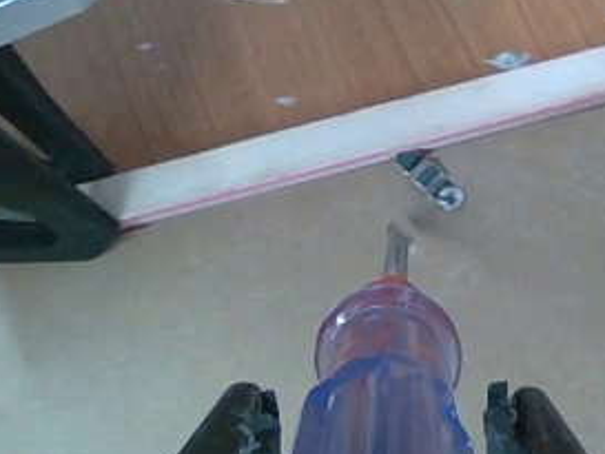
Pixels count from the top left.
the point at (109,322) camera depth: 26.9 centimeters
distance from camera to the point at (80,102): 29.0 centimeters
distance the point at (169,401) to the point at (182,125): 8.5 centimeters
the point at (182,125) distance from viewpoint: 28.0 centimeters
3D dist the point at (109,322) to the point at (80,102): 7.4 centimeters
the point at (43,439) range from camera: 27.0 centimeters
